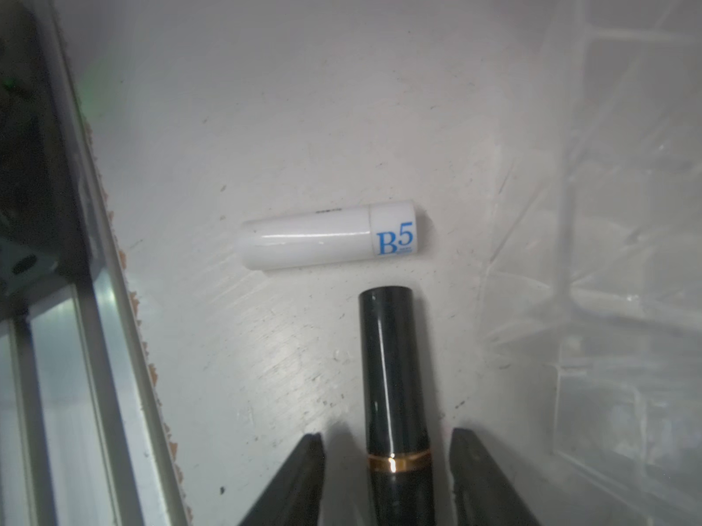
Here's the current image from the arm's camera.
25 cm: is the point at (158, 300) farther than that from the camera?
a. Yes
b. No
b. No
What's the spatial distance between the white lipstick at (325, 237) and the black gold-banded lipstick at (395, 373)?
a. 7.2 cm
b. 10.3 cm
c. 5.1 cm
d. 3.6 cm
c. 5.1 cm
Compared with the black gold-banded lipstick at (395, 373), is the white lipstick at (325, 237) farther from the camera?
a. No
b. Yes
b. Yes
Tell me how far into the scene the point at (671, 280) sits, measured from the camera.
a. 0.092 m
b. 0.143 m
a. 0.092 m
